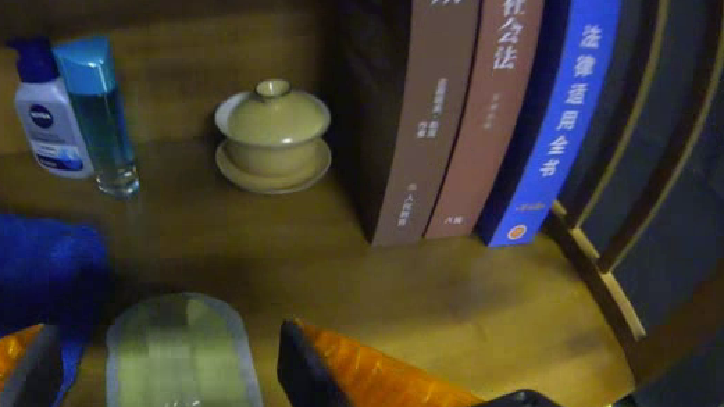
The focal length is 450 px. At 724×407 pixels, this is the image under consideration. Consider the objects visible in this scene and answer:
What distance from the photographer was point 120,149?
0.952 feet

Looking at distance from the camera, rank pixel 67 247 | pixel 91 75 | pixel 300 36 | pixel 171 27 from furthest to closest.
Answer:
pixel 300 36 → pixel 171 27 → pixel 91 75 → pixel 67 247

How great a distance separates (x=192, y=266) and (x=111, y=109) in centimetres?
13.5

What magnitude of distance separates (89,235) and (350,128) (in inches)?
7.76

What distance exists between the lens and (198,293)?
254 mm

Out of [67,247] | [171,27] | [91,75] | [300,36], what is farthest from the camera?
[300,36]

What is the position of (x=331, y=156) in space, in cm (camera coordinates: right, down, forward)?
(-2.4, -4.3, 36.7)

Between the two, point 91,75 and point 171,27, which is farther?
point 171,27

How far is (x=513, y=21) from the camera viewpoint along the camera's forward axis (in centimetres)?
20.0

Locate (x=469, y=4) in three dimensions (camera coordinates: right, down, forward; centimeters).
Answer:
(5.7, -9.7, 18.7)

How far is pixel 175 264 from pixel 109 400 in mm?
111

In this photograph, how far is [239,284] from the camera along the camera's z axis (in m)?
0.265

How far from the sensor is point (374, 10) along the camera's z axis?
0.233 m

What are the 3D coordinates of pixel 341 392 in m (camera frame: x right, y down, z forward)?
(-0.001, 0.055, 0.109)

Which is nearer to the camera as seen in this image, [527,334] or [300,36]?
[527,334]

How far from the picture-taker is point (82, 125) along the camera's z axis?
268 mm

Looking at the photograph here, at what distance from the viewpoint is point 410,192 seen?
10.50 inches

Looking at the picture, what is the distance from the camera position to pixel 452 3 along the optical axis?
18.5 cm

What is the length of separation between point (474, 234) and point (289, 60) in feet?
0.702

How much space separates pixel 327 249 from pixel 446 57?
156 millimetres

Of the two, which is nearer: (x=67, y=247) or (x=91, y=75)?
(x=67, y=247)

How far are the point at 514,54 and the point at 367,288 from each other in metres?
0.170

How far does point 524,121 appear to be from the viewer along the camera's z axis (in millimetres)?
246
